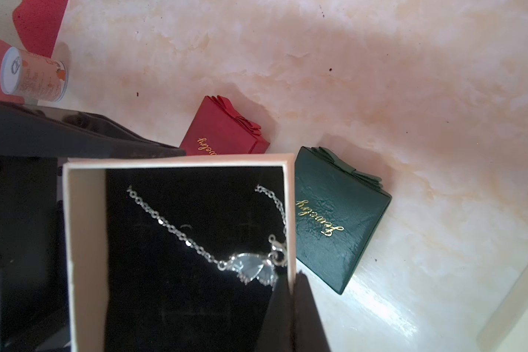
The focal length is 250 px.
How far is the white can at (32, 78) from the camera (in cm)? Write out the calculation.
Actual span ≈ 6.7 cm
Edges: (29, 96), (38, 55)
Span in the image = √((38 − 29)² + (96 − 55)²) = 42 px
Depth = focal length × actual span ÷ span in the image = 250 × 6.7 ÷ 42 = 39.9 cm
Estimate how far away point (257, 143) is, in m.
0.244
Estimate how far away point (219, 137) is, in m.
0.257
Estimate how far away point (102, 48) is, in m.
0.416
